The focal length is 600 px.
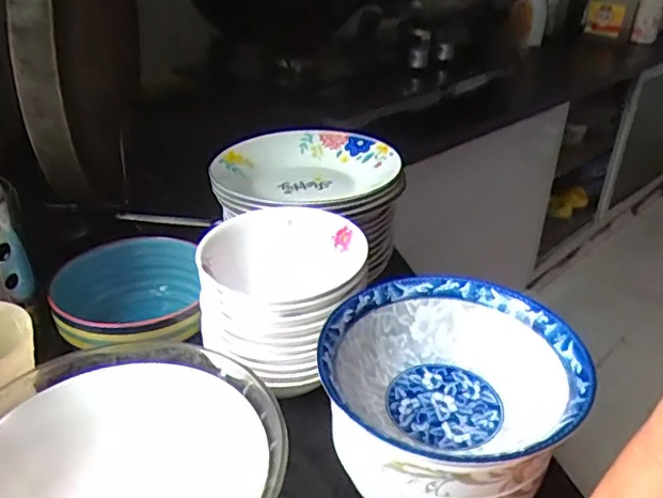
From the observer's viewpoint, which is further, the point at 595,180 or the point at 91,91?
the point at 595,180

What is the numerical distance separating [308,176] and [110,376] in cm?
30.5

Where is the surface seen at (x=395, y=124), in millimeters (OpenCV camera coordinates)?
(116, -226, 1096)

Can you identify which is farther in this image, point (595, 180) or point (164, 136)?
point (595, 180)

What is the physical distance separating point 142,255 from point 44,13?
24.1 cm

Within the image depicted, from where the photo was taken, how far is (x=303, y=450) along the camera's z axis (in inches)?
19.12

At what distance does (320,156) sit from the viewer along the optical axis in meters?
0.70

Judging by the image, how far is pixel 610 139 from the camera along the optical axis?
209.4 centimetres

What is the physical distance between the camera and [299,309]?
0.44 meters

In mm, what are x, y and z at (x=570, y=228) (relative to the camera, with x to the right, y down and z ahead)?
(798, -70, 2014)

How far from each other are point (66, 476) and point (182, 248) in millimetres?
263

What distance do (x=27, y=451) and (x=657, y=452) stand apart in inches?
15.25

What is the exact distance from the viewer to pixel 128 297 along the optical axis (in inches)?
24.21

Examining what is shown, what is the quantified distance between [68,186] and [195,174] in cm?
60.2

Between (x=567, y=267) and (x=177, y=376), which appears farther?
(x=567, y=267)

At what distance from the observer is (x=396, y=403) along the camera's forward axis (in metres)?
0.43

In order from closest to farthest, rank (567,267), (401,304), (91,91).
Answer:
1. (401,304)
2. (91,91)
3. (567,267)

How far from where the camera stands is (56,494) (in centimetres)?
40.1

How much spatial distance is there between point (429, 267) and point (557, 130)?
56.1 centimetres

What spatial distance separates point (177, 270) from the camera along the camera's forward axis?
2.070ft

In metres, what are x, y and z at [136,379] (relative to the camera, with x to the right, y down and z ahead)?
(-0.150, 0.100, 0.462)

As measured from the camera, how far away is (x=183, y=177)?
1246 millimetres

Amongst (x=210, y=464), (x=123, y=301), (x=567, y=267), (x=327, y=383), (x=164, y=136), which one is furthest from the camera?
(x=567, y=267)
